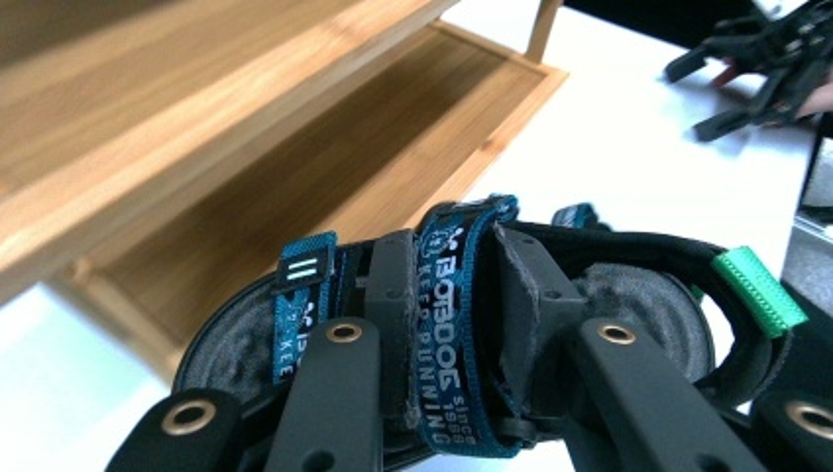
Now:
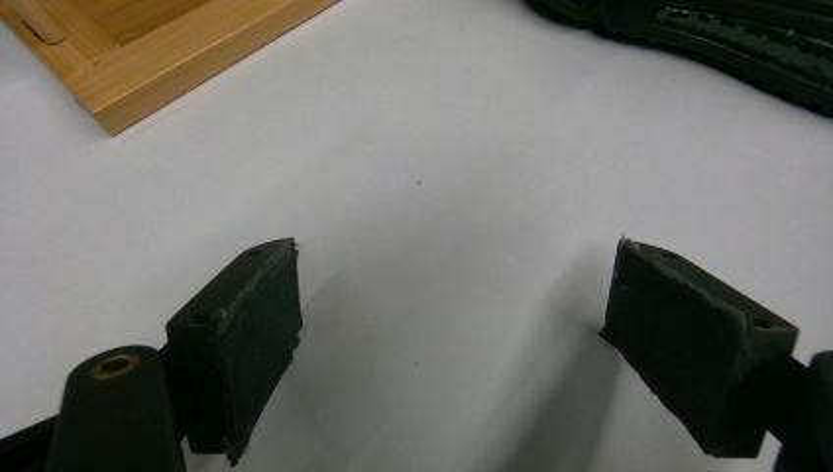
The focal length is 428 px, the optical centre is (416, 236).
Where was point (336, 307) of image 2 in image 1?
out of view
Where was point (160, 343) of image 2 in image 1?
on the gripper
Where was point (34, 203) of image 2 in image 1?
out of view
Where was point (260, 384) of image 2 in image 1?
on the gripper
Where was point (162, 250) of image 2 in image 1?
out of view
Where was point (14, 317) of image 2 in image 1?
out of view
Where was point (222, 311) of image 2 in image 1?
on the gripper
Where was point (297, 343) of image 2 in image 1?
out of view
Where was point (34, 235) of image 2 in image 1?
out of view
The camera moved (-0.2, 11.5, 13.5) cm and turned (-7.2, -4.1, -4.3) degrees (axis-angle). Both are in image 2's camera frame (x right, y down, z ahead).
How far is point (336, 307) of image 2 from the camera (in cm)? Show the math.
Match in image 1: out of view, so can't triangulate
Estimated depth ≈ 10.9 cm
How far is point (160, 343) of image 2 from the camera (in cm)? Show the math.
Match in image 1: it moves with the camera, so can't triangulate
Estimated depth ≈ 10.0 cm
